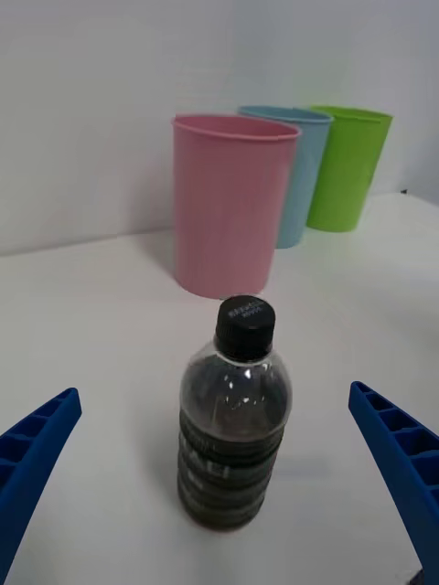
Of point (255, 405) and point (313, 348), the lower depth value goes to point (255, 405).
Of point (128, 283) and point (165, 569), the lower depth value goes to point (165, 569).
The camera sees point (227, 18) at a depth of 57cm.
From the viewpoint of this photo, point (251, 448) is 21cm away.
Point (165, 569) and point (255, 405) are 15cm apart.
